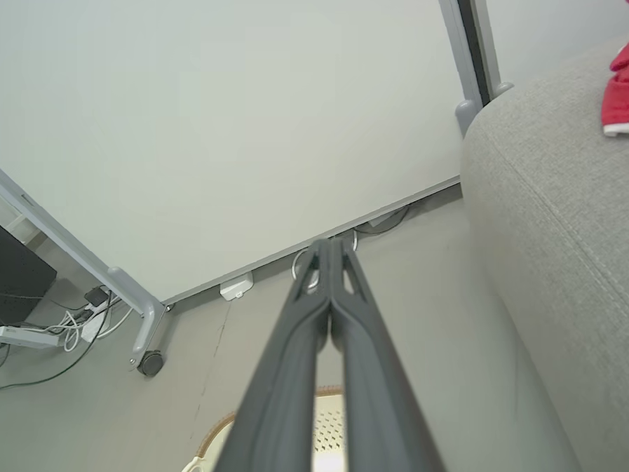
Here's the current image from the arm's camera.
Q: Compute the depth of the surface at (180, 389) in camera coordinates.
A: 0.819 m
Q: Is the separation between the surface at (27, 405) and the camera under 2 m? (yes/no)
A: Yes
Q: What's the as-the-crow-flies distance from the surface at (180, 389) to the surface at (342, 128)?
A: 0.703 m
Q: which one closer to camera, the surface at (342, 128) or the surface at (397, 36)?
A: The surface at (397, 36)
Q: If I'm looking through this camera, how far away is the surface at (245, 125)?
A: 0.695 m
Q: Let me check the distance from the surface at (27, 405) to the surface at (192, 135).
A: 1.086 m
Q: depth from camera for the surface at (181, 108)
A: 0.675 m
